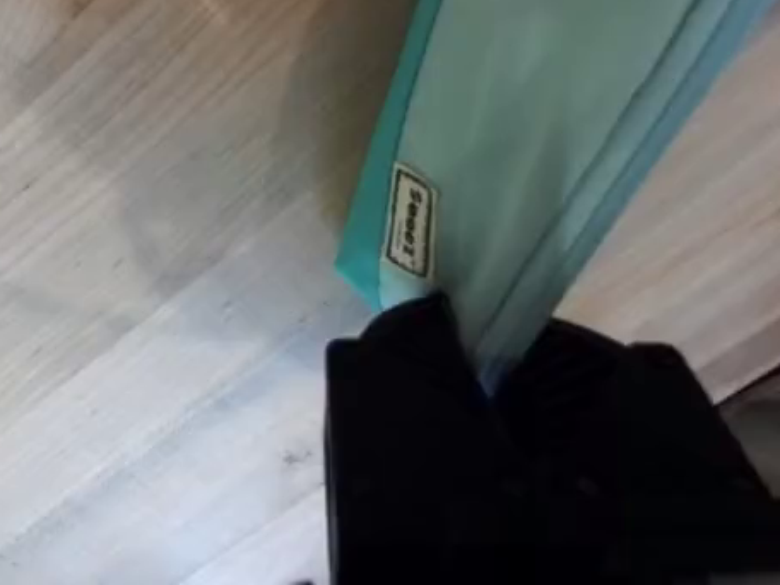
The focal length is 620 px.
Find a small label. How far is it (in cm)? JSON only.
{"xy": [409, 242], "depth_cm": 19.0}
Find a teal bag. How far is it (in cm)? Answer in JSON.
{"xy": [565, 60], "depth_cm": 14.9}
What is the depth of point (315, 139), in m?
0.226
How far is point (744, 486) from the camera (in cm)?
12.0
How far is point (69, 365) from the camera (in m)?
0.252
